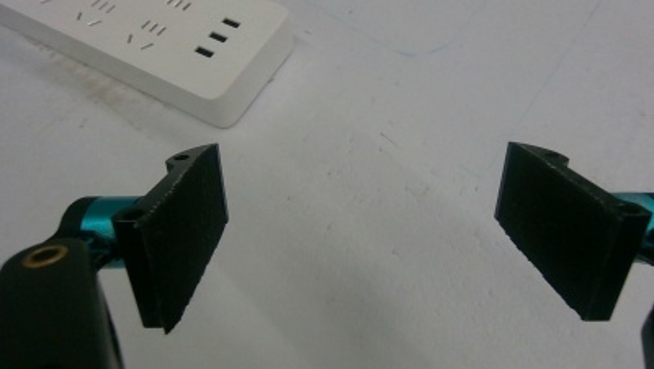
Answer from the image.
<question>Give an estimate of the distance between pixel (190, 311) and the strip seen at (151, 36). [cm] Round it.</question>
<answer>17 cm.</answer>
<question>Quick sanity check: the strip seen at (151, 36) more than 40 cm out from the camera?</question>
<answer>No.</answer>
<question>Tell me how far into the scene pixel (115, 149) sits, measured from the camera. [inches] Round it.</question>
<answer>9 in.</answer>
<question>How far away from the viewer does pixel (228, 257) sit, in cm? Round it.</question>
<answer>19 cm.</answer>
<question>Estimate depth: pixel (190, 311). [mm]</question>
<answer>179 mm.</answer>
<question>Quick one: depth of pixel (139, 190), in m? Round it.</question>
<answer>0.21 m.</answer>
